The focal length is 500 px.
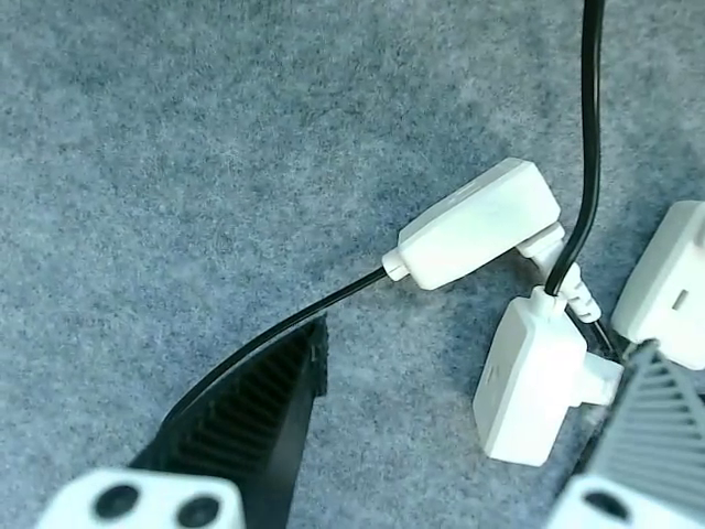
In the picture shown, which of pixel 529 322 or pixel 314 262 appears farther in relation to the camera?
pixel 314 262

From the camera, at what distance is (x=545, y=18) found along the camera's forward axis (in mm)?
176

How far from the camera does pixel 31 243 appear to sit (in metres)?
0.211

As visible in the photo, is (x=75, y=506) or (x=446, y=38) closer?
(x=75, y=506)

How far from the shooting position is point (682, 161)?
0.578 ft

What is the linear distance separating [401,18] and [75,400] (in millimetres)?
207

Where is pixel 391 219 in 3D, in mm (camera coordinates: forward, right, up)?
(191, 16, 18)

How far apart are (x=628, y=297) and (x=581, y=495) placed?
4.78 inches

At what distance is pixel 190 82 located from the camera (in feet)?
0.636

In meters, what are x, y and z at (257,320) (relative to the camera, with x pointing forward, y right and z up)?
(0.202, -0.038, -0.022)

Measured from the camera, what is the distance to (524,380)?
155 mm

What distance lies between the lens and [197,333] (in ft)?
0.678

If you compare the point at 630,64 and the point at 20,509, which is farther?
the point at 20,509

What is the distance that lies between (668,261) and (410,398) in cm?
10.2

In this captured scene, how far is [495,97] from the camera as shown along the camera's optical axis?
0.181m

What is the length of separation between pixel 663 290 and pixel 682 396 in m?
0.077

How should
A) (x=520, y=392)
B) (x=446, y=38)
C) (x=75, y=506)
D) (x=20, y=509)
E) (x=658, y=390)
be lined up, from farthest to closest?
(x=20, y=509) → (x=446, y=38) → (x=520, y=392) → (x=658, y=390) → (x=75, y=506)

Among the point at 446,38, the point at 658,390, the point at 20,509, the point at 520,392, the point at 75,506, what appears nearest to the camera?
the point at 75,506

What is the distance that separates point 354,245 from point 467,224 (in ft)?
0.169

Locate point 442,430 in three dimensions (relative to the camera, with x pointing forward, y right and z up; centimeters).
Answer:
(19.9, 3.7, -6.5)

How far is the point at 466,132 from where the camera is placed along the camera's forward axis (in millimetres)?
184

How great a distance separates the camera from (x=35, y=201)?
0.683 feet

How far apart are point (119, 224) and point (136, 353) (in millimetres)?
55
